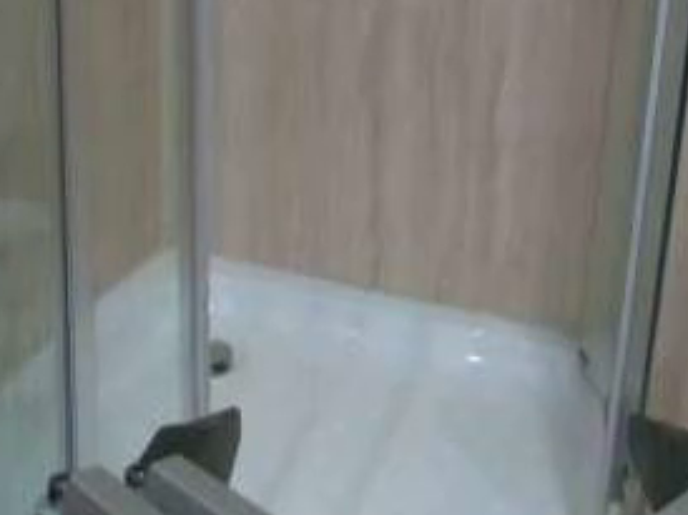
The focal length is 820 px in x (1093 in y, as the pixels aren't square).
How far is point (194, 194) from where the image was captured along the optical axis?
2.194 feet

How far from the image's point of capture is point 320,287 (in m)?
1.510

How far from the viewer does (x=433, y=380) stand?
1.357 meters

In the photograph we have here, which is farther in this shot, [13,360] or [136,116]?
[13,360]

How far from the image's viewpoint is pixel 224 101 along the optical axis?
1.427 metres

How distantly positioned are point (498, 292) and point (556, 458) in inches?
11.10

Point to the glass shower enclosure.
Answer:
(124, 56)

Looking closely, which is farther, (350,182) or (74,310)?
(350,182)

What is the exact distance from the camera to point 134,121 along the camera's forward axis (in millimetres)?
653

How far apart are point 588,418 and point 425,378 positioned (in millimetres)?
267

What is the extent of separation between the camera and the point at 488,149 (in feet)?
4.517

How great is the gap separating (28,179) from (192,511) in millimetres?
571

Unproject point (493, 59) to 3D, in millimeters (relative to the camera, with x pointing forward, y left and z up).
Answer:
(1341, -251, 249)

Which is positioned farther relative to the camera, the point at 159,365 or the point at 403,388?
the point at 403,388

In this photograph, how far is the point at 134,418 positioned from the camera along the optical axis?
2.354 feet

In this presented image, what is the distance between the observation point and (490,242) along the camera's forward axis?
1.410 m

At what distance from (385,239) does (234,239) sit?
0.289 m

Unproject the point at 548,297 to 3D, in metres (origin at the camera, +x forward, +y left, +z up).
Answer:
(1.399, -0.354, -0.049)
